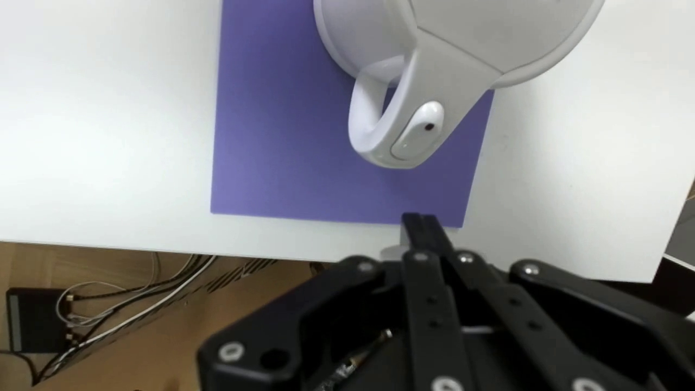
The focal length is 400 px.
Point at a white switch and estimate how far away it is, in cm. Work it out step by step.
Pixel: (418, 137)
Endpoints: (403, 160), (441, 105)
Span in the image = sqrt((441 - 403)^2 + (160 - 105)^2) = 67 px
True span ≈ 3.7 cm
Distance from the camera = focal length * true span / span in the image = 400 * 3.7 / 67 = 22.1 cm
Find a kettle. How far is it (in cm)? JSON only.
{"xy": [449, 49], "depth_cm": 19.0}
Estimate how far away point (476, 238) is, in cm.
43.8
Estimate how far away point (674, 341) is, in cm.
9.1
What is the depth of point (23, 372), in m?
1.10
